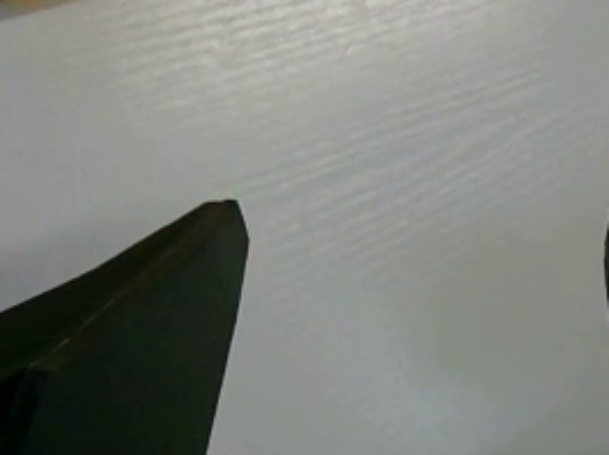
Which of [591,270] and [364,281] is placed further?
[591,270]

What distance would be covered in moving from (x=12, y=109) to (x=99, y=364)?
0.21 meters

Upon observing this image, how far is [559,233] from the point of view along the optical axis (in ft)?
1.17

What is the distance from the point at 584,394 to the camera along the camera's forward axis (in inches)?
14.54

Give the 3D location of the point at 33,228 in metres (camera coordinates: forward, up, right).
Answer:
(0.295, 0.001, -0.082)

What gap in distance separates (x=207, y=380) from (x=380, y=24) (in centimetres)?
21.0

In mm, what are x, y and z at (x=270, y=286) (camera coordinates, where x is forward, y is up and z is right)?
(321, -20, -11)

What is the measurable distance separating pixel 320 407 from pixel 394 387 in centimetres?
2.9

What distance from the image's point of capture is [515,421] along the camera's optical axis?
360 mm

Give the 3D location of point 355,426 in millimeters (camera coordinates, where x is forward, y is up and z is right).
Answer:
(338, -71, 19)

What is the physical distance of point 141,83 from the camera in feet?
0.98

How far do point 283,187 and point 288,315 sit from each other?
45 mm

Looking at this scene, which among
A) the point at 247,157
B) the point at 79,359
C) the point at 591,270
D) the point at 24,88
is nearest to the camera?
the point at 79,359

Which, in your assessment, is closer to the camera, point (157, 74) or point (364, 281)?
point (157, 74)

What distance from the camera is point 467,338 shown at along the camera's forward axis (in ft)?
1.14

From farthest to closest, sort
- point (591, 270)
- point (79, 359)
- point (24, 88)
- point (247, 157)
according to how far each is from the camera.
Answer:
point (591, 270)
point (247, 157)
point (24, 88)
point (79, 359)

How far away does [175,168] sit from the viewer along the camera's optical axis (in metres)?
0.31

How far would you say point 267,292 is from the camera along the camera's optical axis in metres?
0.32

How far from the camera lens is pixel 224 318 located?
5.85 inches

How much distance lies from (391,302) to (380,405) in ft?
0.12

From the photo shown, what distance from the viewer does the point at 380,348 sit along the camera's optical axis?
33.7cm

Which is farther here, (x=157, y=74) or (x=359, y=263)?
(x=359, y=263)

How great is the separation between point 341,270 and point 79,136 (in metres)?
0.10
